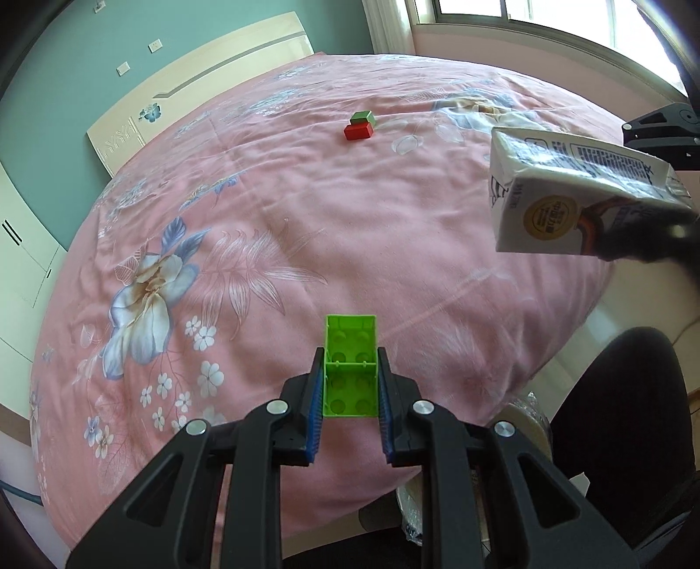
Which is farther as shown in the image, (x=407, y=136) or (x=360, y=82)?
(x=360, y=82)

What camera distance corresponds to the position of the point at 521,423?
32.9cm

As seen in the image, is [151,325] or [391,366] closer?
[391,366]

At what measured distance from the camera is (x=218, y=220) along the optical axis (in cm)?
31.6

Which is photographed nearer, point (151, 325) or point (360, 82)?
point (151, 325)

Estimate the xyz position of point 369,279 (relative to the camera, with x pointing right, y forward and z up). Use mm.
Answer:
(12, 200, 9)

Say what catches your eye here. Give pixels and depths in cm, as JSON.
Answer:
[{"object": "green plastic building block", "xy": [351, 366], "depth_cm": 10.3}, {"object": "pink floral bedspread", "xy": [261, 218], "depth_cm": 29.4}, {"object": "green cube", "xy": [364, 116], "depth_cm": 35.7}]

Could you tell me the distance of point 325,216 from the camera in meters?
0.260

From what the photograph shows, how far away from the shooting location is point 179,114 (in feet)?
4.251

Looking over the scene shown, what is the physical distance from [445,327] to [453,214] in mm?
110

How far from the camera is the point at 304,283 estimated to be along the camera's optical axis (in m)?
0.215

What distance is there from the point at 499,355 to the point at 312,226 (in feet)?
0.664

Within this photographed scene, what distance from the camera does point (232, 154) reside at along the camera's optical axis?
0.460 meters

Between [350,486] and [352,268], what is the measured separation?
0.547 ft

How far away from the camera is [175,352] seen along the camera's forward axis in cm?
20.6

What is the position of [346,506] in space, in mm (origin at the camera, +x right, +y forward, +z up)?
(-5, 162, -171)

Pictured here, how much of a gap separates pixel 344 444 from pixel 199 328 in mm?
159

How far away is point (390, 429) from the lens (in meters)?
0.073
